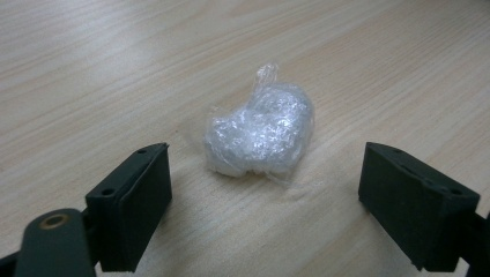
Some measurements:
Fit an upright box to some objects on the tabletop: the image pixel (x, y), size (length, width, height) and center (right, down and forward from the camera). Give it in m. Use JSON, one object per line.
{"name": "clear plastic wrap bundle", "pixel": [269, 134], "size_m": [0.068, 0.037, 0.022], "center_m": [0.012, -0.012, 0.110]}

